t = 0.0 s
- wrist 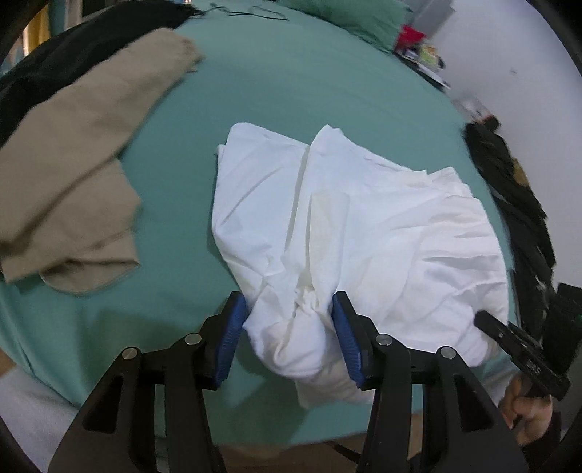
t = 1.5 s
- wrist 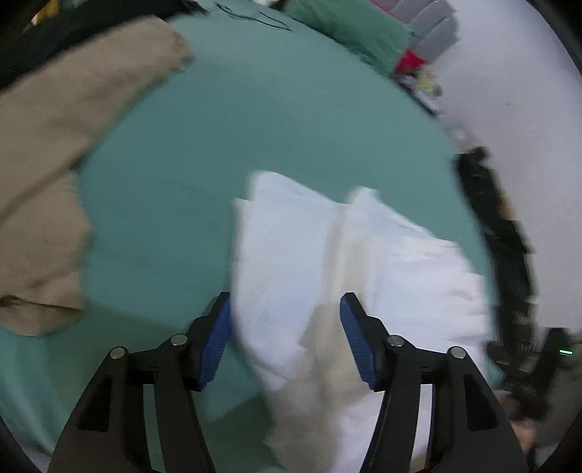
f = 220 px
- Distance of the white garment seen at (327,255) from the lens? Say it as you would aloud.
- One hundred forty-five millimetres
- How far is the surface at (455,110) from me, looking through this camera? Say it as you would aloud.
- One thousand three hundred sixty-nine millimetres
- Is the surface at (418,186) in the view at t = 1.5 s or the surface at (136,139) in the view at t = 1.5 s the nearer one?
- The surface at (136,139) in the view at t = 1.5 s
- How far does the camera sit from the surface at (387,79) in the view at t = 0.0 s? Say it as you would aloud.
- Four hundred twenty-nine millimetres
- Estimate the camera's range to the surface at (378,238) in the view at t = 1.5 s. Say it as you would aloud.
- One hundred seventy-five millimetres
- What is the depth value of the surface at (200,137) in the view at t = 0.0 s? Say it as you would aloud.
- One hundred fifty-five millimetres
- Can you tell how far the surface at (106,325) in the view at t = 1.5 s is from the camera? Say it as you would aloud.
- Sixty-nine millimetres
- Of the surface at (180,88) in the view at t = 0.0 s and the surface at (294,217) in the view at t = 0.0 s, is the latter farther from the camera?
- No
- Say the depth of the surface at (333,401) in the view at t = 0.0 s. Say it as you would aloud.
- One hundred fifteen millimetres
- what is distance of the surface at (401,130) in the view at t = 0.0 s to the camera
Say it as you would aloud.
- Three hundred millimetres
